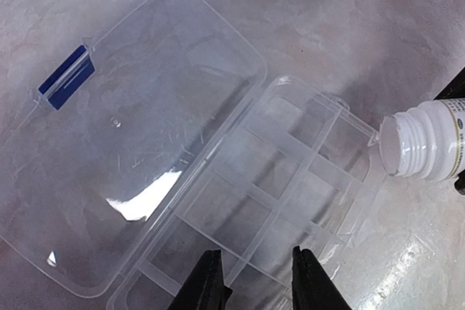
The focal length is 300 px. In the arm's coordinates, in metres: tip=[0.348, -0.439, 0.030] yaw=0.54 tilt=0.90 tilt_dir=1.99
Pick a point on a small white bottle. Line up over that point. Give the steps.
Small white bottle: pixel (431, 142)
Where the gripper would land: (250, 258)
Error right in the image ≈ 0.060 m
Error up in the image ≈ 0.035 m
Image right, in the arm's axes = (cos(yaw), sin(yaw)) = (cos(0.54), sin(0.54)) = (0.858, 0.514)
Image up, in the arm's axes = (-sin(yaw), cos(yaw)) = (-0.514, 0.858)
Move = error right × image right + error up × image up = 0.060 × (0.858, 0.514) + 0.035 × (-0.514, 0.858) = (0.033, 0.061) m
New position = tip + move = (0.348, -0.439) + (0.033, 0.061) = (0.381, -0.378) m
Distance to move = √(0.033² + 0.061²) = 0.069 m
Lined up before the move (within 0.02 m)? 0.069 ≥ 0.02, so no
